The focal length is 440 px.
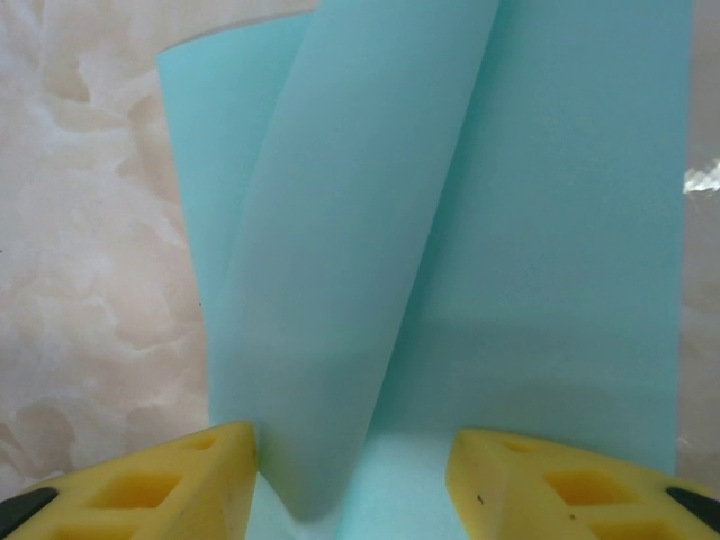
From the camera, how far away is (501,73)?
0.229ft

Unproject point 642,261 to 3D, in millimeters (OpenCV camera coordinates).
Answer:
(46, -2, 71)

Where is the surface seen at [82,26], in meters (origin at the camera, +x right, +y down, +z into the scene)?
(-0.060, -0.054, 0.095)

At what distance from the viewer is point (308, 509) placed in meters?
0.10

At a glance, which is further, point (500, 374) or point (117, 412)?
point (117, 412)

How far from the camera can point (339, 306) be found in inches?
3.26

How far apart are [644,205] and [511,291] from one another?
25 millimetres

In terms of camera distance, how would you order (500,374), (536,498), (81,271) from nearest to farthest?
(536,498) < (500,374) < (81,271)

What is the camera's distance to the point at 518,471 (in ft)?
0.22

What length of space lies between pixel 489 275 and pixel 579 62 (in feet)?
0.12

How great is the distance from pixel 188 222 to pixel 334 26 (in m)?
0.05

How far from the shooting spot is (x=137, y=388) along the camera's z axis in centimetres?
11.7

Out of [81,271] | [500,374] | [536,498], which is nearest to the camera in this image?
[536,498]

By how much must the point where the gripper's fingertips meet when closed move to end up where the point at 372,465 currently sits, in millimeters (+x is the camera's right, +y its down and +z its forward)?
(2, 5, 1)

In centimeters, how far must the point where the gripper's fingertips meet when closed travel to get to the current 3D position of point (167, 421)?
5.7

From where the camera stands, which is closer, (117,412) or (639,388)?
(639,388)

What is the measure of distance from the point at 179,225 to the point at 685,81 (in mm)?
97

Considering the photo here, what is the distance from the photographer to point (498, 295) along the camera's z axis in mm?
79

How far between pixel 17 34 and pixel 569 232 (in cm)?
12.7

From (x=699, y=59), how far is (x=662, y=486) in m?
0.06

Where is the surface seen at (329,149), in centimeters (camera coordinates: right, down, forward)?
(-0.6, -2.2, 7.7)

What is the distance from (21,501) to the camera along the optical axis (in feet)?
0.20

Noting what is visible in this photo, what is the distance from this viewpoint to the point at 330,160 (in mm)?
78

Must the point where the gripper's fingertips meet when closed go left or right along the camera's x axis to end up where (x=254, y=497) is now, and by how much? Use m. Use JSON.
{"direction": "left", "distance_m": 0.025}

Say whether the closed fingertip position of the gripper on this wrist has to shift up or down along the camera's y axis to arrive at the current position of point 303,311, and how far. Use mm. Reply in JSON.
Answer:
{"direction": "up", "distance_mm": 28}

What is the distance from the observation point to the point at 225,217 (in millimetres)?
94
